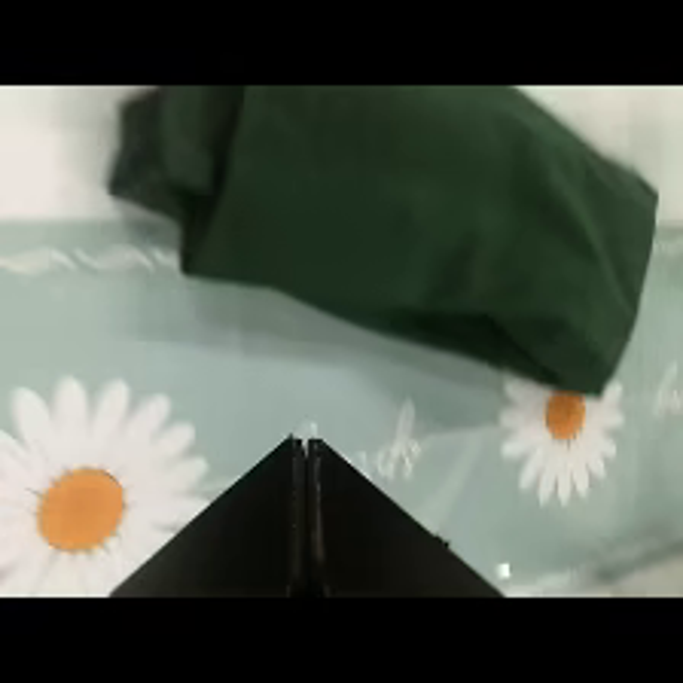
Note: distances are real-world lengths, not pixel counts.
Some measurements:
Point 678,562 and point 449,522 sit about 23.6 cm from each other.
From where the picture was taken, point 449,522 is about 43.0 cm away.
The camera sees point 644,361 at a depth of 52.3 cm.
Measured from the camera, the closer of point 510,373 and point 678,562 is point 510,373.
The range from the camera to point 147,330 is 33.4 cm.
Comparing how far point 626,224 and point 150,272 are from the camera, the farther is point 626,224.
